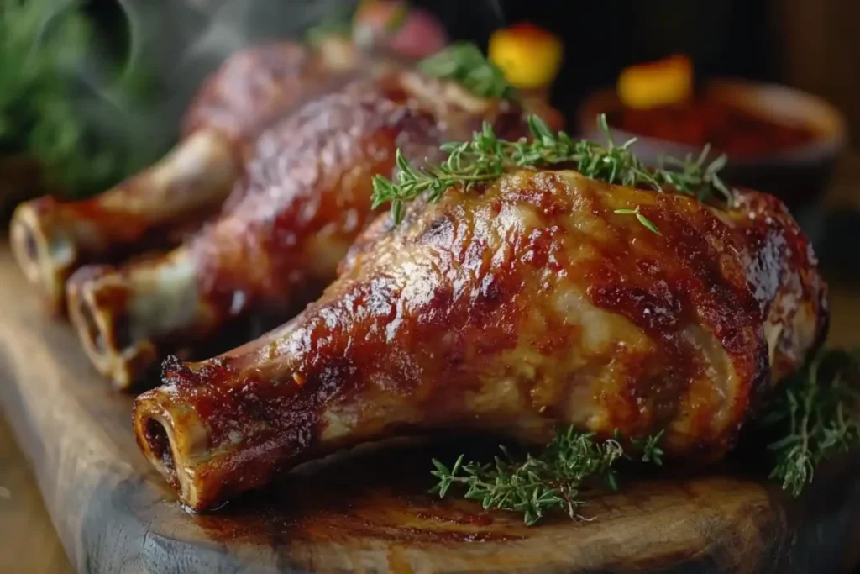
the fresh thyme sprig seen at (546,153) len (millimetres): 94
est. length of the dark ceramic bowl seen at (762,170) (millimetres): 106
the dark ceramic bowl seen at (762,170) z distance from camera (millimetres): 549
deeper of the fresh thyme sprig seen at (546,153) and the bowl of red spice seen at (730,127): bowl of red spice
the bowl of red spice seen at (730,127) estimated length (millimetres): 110
